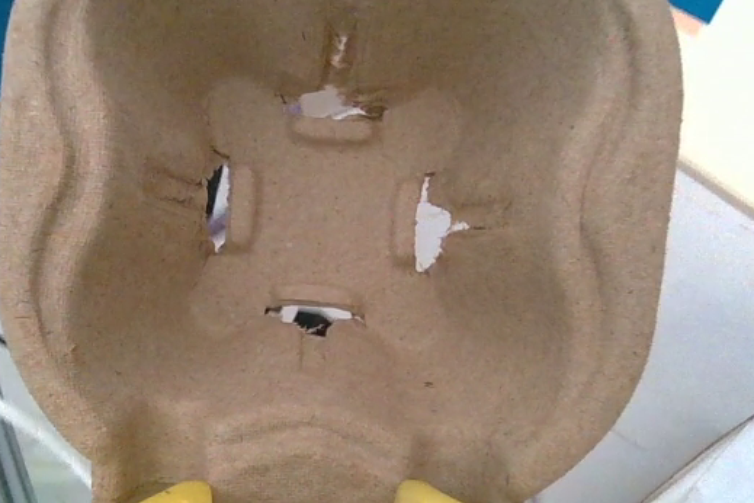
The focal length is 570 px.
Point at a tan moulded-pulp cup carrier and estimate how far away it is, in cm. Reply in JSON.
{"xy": [330, 210], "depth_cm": 12.4}
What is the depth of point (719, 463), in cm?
38.0
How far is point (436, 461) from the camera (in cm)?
9.6
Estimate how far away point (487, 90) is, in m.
0.10
